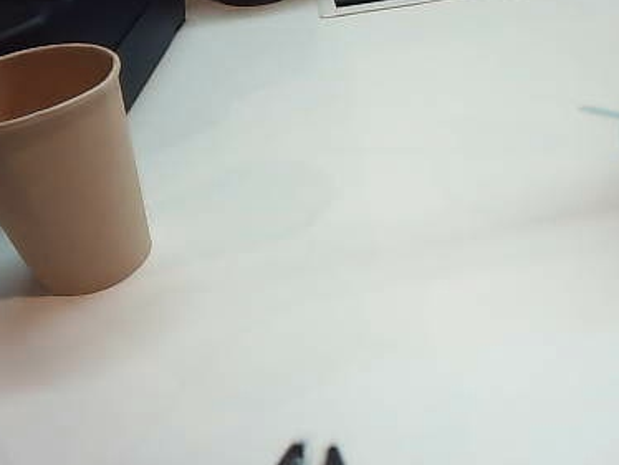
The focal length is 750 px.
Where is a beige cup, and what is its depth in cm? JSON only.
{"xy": [33, 124], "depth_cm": 28.4}
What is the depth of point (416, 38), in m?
0.54
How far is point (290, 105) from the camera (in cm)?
47.2
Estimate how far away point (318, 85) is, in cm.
49.0
